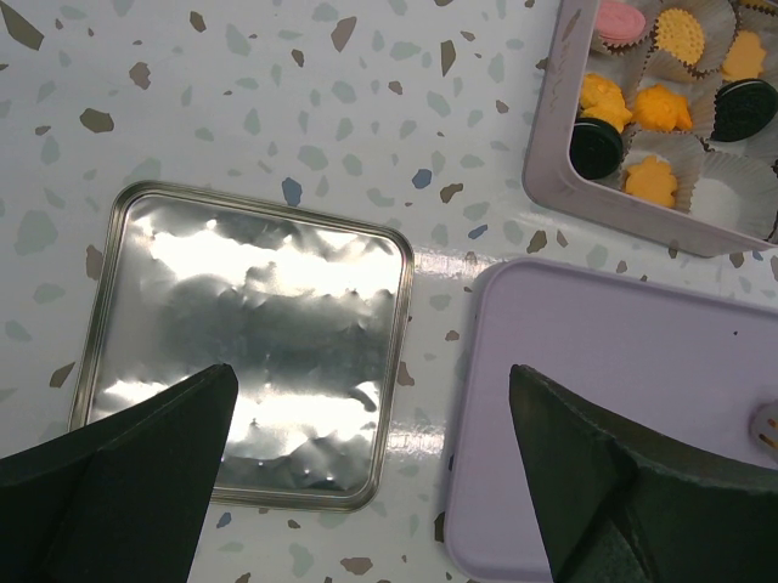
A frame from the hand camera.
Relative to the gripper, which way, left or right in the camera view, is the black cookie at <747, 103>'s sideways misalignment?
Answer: right
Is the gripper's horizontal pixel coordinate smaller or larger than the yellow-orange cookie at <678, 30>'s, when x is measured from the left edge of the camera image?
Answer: smaller
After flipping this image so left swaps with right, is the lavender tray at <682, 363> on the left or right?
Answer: left
